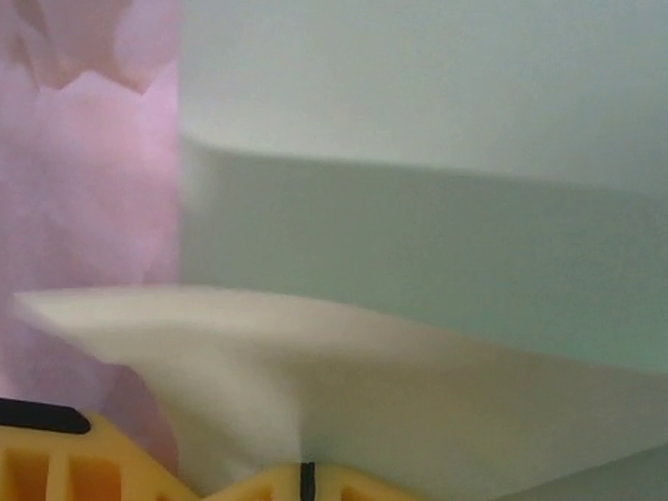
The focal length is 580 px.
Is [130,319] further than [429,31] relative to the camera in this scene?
Yes

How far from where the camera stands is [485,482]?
7.8 cm

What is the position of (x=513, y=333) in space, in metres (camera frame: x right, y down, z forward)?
(0.023, 0.011, 0.075)

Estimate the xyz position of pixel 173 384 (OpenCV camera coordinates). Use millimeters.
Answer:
(-31, 26, 110)

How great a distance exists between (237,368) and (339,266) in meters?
0.028

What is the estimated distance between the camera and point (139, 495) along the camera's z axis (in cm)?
10.1

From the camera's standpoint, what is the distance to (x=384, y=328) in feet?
0.271

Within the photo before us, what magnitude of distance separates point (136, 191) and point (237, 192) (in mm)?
26

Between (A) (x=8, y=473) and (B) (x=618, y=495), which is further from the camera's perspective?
(A) (x=8, y=473)

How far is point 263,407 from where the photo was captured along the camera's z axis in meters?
0.097

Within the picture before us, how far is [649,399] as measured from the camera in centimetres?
6.7

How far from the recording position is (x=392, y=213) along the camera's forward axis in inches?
3.20

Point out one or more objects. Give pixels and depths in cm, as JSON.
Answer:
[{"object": "sheet", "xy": [452, 256], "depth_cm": 7.8}]

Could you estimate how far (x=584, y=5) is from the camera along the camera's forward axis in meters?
0.065

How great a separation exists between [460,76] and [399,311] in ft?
0.106

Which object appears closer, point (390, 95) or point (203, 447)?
point (390, 95)

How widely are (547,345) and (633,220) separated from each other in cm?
1.8

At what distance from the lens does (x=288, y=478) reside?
8.2cm
